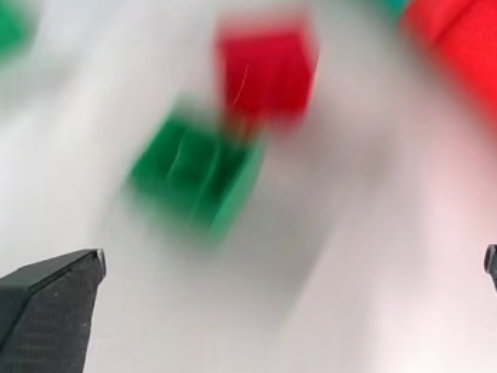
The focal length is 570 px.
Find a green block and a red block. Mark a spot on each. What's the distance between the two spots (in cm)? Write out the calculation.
Green block: pixel (199, 173), depth: about 16.7 cm
Red block: pixel (266, 62), depth: about 17.7 cm
Difference across the image: about 4.1 cm
Depth difference = 17.7 - 16.7 = 1.0 cm
Distance = sqrt(difference across the image^2 + depth difference^2) = sqrt(4.1^2 + 1.0^2) = 4.2 cm
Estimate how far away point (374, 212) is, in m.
0.198
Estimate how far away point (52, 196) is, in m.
0.188
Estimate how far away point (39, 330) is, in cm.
7.5
